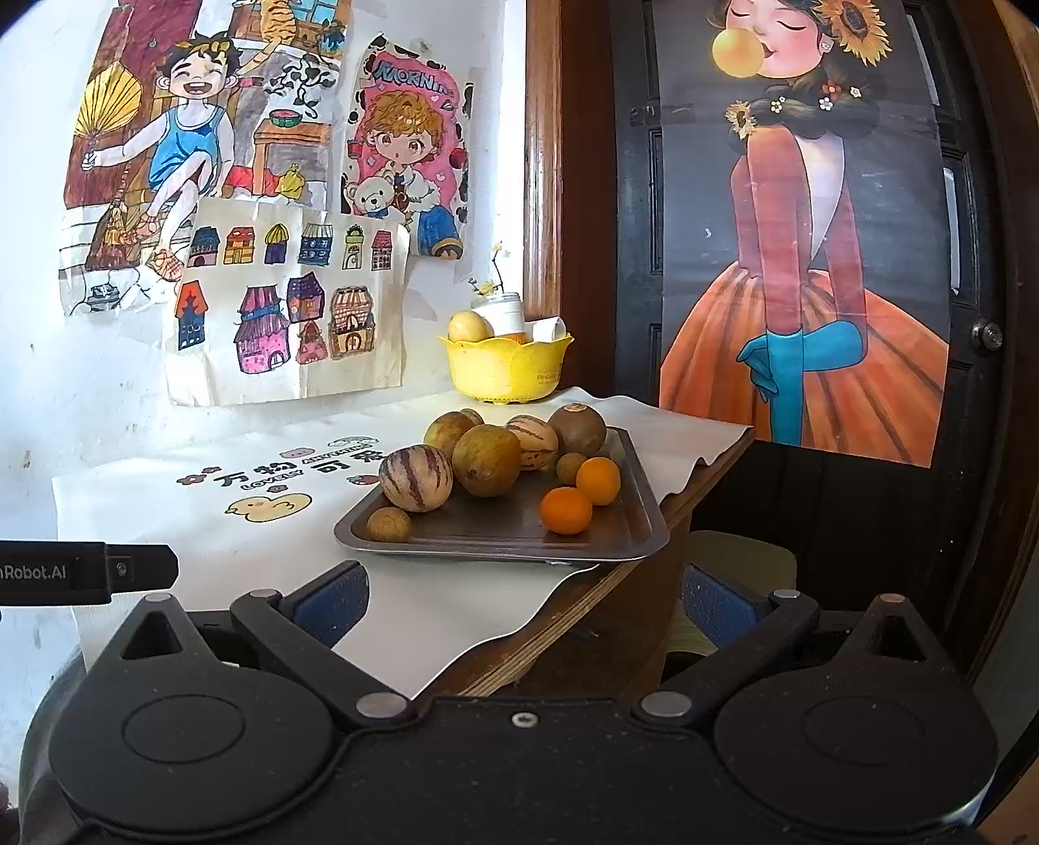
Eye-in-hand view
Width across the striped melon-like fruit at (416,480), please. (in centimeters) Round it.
5
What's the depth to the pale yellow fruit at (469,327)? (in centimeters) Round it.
67
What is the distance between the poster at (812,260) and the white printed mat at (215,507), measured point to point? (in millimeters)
977
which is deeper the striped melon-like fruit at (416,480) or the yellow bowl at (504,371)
yellow bowl
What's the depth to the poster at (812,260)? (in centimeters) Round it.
75
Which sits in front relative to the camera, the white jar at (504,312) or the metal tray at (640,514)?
metal tray
